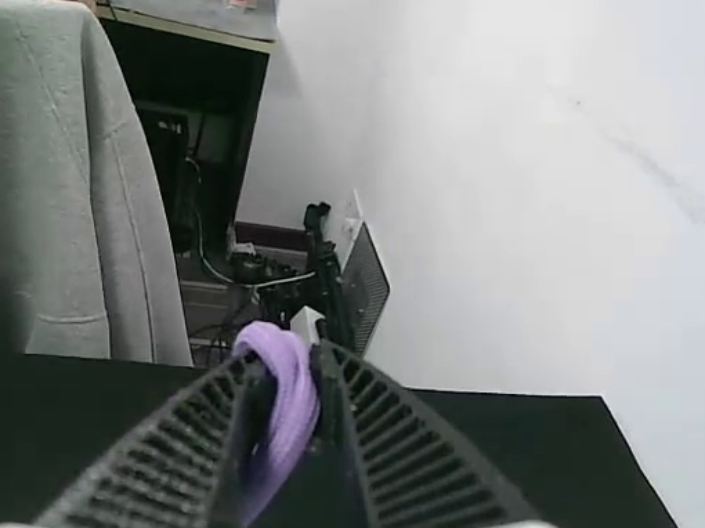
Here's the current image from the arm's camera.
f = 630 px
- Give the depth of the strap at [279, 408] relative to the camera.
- 12.4 cm.
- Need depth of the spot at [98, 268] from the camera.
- 73.9 cm.
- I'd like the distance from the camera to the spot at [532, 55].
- 103.5 cm.
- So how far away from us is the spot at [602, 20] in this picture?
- 85.6 cm.
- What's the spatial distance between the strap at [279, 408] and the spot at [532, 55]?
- 103.3 cm.
